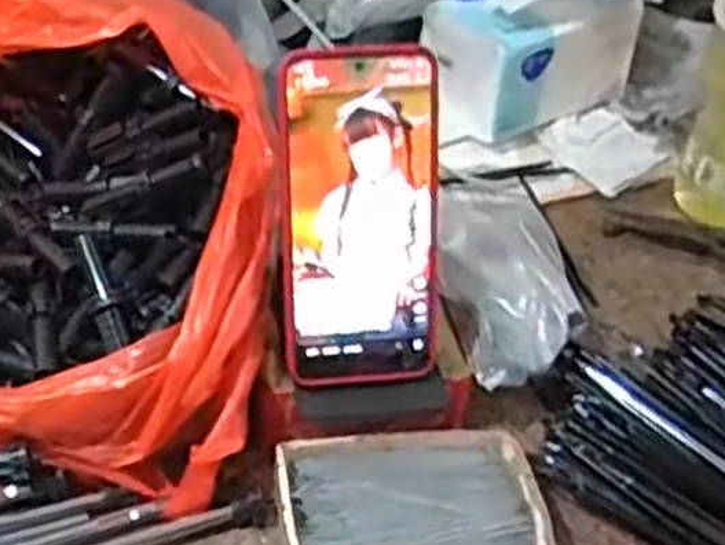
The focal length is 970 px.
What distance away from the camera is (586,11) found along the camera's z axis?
0.75m

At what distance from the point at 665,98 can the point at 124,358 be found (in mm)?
537

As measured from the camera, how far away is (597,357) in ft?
1.94

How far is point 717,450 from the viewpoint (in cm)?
55.2

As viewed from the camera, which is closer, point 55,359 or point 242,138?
point 55,359

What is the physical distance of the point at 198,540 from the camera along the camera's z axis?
1.612 feet

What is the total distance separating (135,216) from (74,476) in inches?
5.55

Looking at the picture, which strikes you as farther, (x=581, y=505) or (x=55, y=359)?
(x=581, y=505)

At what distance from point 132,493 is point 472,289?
22.0 cm

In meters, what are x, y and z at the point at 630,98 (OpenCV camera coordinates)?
(0.212, -0.136, 0.836)

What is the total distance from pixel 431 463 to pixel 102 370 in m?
0.18

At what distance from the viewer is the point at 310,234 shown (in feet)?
1.60

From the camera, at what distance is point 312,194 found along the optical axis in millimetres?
485

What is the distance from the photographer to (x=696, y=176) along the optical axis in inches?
29.18

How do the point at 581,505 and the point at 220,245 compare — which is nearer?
the point at 220,245

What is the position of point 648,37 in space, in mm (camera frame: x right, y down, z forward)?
(232, -189, 864)

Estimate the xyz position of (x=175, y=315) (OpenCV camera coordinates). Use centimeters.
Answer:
(-9.2, 2.1, 47.1)

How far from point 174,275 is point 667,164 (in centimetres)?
46.3

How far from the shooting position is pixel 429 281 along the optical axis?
0.50 m

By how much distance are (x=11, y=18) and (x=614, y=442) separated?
39.9cm

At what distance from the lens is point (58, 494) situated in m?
0.48
